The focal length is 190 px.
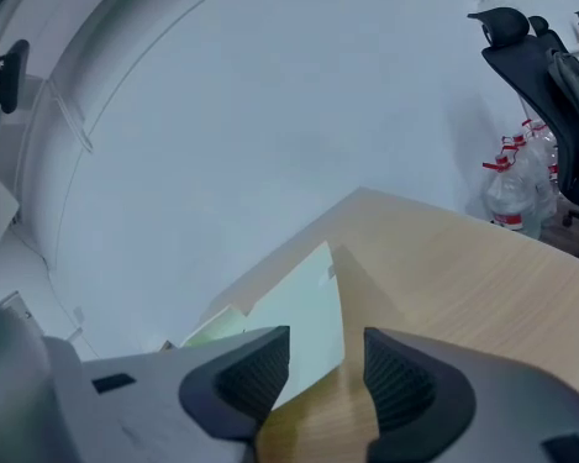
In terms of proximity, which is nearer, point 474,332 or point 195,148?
point 474,332

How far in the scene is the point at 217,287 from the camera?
3.443 feet

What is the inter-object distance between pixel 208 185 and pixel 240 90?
0.47 meters

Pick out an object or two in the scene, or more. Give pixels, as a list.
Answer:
- folder (301, 329)

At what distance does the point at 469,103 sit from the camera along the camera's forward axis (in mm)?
597

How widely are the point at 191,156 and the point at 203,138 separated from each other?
100mm

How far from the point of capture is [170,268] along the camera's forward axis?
1.05m

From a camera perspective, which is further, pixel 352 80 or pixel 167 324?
pixel 167 324

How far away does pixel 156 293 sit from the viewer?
1.12 metres

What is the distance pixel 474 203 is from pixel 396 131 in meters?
0.65

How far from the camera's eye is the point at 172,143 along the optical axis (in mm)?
843

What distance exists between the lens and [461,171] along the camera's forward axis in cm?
71.5

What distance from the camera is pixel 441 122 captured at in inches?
26.20

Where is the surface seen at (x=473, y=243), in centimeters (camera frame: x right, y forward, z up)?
(23.0, 16.6, -1.5)

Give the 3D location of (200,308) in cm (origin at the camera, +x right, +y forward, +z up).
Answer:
(-57.8, 111.2, -48.0)

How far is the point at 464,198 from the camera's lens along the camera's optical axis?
752mm

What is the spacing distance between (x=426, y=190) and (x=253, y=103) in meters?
0.94

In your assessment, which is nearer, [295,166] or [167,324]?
[295,166]
